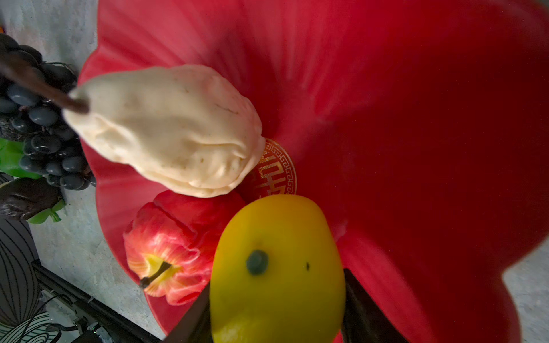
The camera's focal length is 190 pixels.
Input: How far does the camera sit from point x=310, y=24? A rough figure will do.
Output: 95mm.
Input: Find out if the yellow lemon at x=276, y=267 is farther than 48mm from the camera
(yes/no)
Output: Yes.
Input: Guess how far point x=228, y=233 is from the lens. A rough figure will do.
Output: 76mm.
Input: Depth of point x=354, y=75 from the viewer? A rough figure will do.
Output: 94mm.
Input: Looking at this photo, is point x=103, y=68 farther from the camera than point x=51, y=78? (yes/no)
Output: No.
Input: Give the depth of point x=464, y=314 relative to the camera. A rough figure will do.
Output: 73mm.
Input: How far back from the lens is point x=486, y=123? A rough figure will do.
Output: 60mm.
